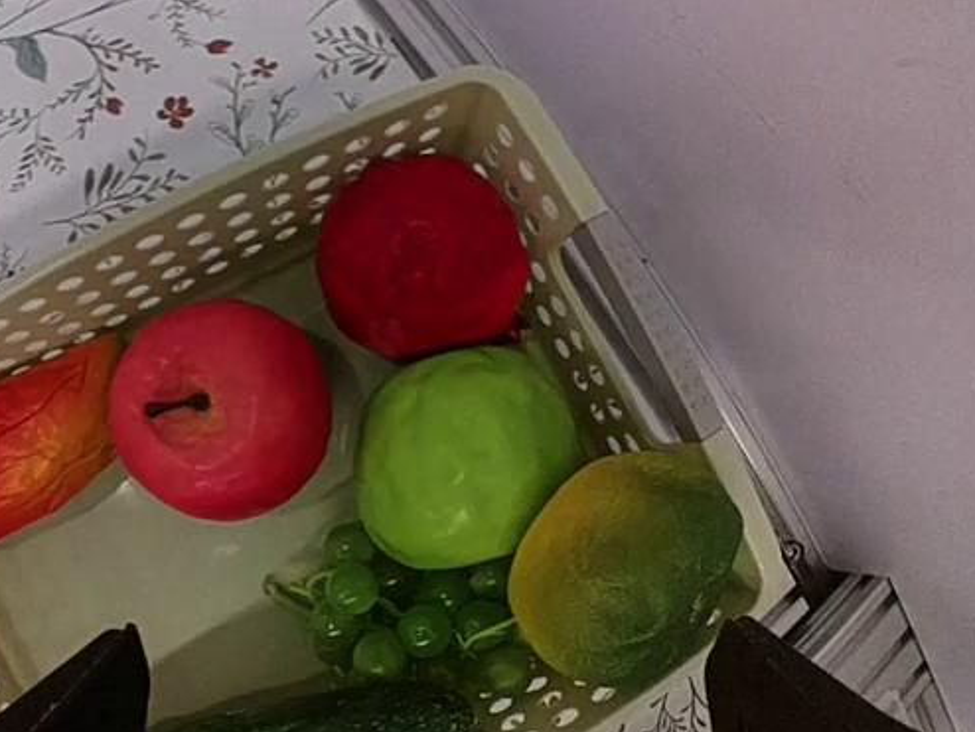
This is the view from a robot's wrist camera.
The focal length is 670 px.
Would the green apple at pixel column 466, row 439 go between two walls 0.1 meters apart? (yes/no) Yes.
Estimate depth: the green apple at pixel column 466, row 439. 7.8 inches.
